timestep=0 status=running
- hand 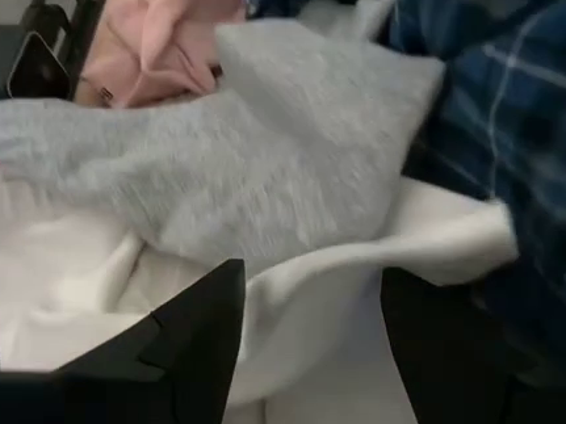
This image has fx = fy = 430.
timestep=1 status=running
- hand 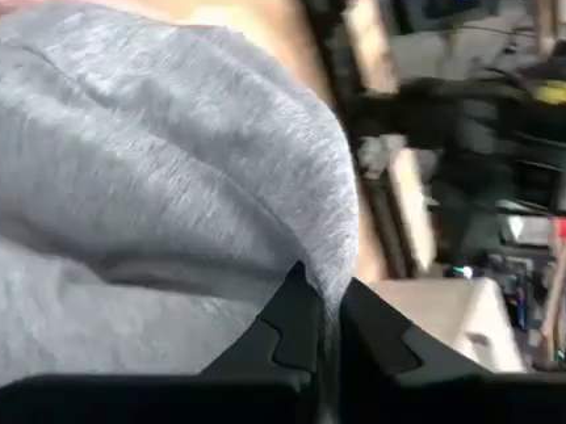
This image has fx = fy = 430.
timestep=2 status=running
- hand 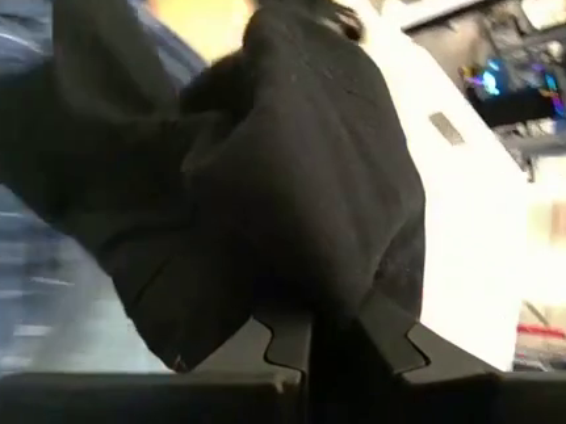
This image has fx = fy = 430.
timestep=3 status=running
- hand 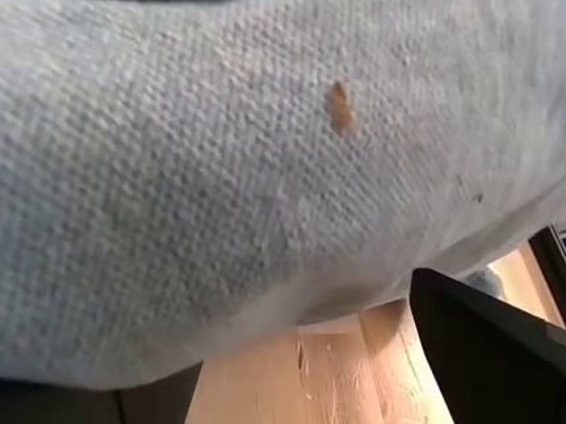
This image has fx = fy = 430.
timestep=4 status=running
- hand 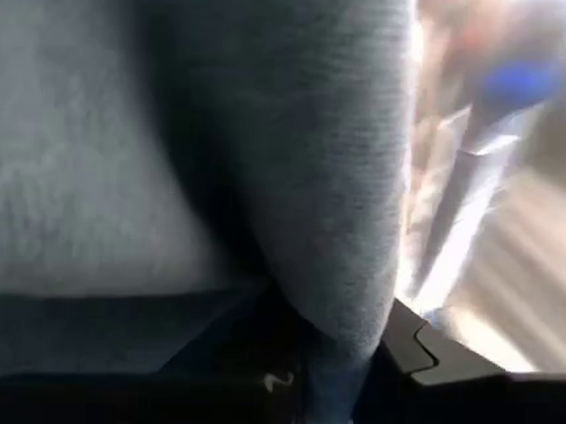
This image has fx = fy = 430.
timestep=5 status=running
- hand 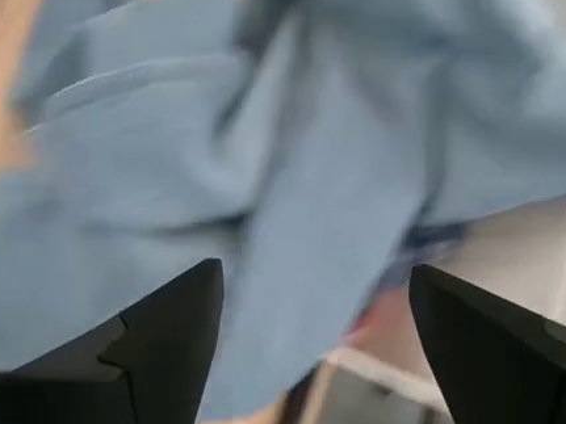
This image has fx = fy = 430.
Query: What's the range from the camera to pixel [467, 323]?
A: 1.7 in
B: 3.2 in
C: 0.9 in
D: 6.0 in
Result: B: 3.2 in
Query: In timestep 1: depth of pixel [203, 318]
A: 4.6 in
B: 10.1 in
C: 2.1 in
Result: A: 4.6 in
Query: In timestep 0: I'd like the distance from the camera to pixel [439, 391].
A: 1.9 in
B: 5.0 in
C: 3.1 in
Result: C: 3.1 in
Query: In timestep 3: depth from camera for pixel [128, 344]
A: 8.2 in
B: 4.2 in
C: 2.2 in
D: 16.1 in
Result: C: 2.2 in
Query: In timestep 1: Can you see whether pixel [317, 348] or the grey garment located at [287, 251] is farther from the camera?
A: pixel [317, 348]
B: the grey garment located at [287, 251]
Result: B: the grey garment located at [287, 251]
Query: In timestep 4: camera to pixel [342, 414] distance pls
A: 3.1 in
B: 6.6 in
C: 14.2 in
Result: A: 3.1 in
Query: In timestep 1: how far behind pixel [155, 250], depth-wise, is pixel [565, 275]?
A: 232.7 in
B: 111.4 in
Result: B: 111.4 in
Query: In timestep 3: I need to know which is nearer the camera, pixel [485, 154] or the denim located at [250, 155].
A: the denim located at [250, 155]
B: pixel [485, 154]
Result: A: the denim located at [250, 155]
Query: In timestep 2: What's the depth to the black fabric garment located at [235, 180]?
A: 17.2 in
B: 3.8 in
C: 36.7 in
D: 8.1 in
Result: B: 3.8 in
